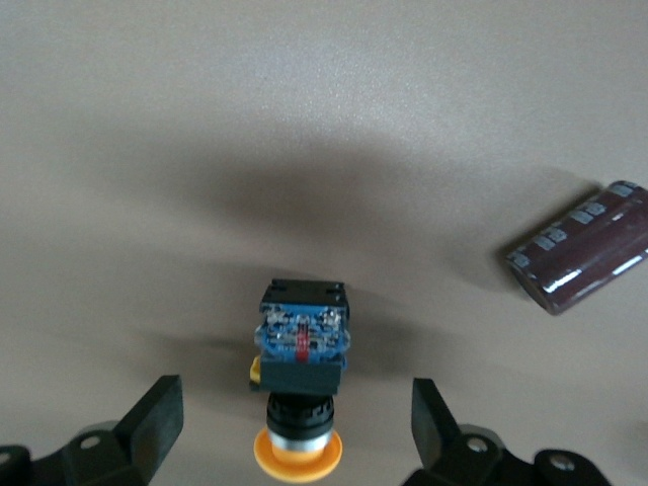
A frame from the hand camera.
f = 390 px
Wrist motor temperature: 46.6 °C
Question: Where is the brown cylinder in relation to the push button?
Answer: The brown cylinder is to the right of the push button and a little farther up in the picture.

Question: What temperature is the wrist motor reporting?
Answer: The wrist motor is reporting 46.6 °C.

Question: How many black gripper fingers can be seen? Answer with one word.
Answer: Two

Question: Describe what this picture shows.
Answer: A push button with a yellow-orange cap and a blue and black switch body lies on a plain pale surface between two black gripper fingers, with a shiny brown cylinder off to the right.

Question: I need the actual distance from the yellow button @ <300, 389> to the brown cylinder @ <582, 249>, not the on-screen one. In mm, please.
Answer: 118 mm.

